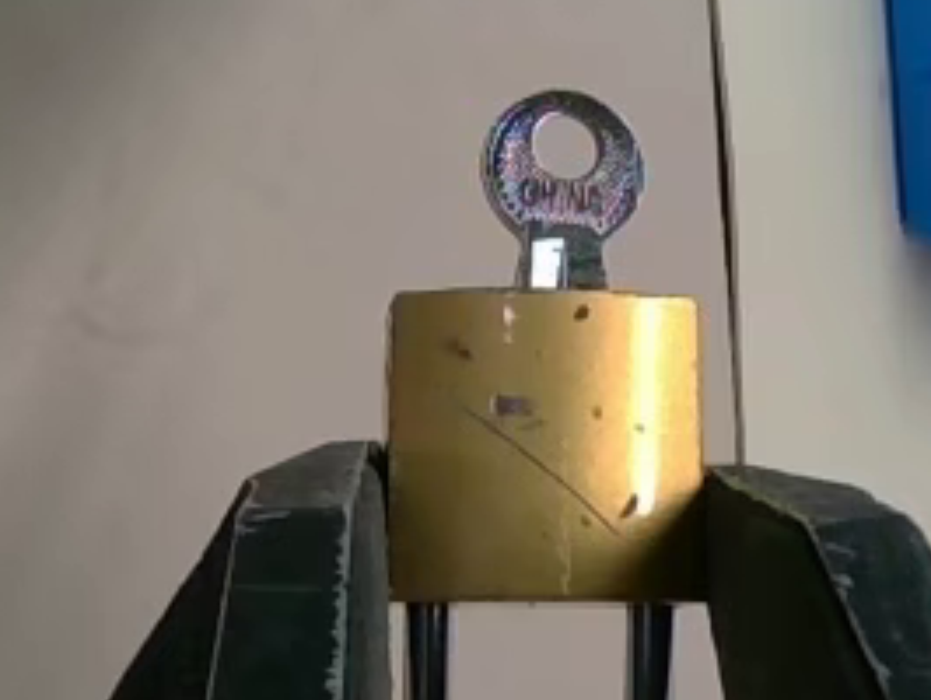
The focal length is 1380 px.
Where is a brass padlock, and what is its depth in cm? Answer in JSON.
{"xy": [547, 467], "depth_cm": 10.1}
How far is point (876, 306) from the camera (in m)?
0.381
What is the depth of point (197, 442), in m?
0.187
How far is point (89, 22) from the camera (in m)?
0.181
